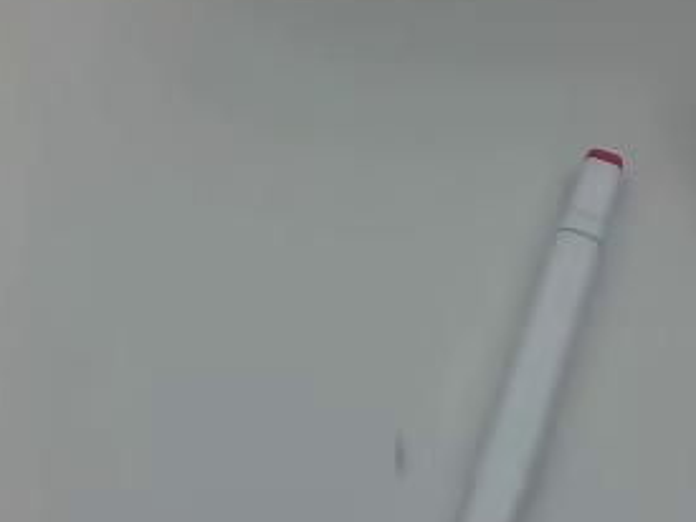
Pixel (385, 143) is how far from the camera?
0.629 m
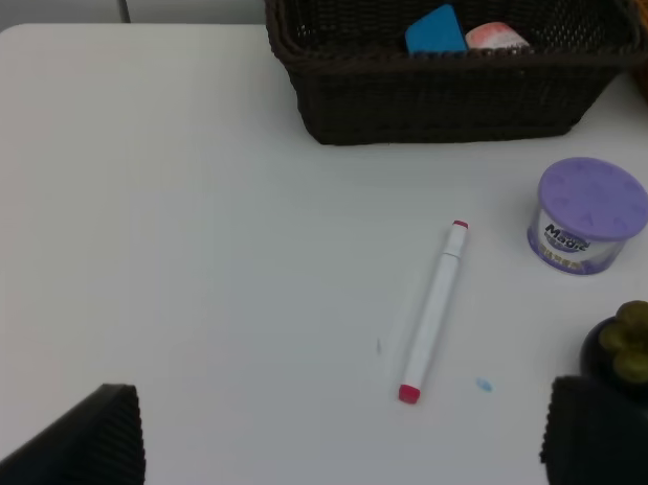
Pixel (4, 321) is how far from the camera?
0.453 m
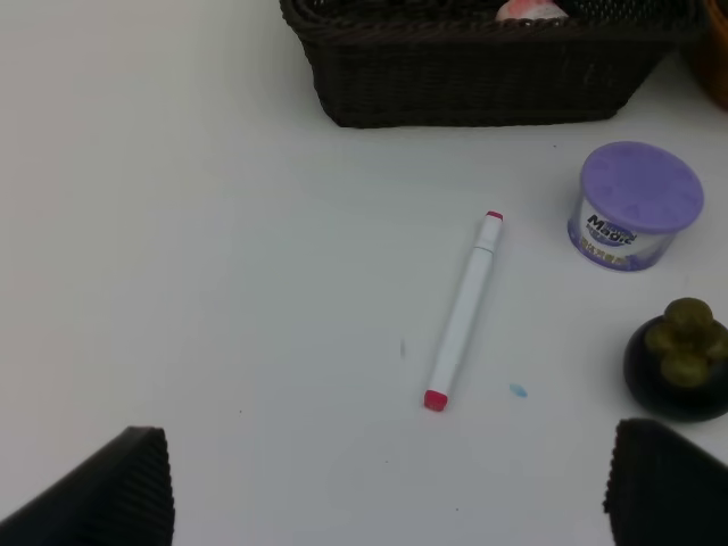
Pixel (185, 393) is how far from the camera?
0.509 m
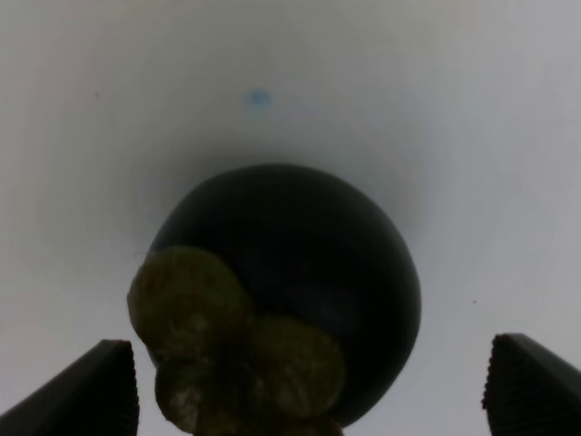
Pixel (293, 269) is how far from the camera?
0.105 m
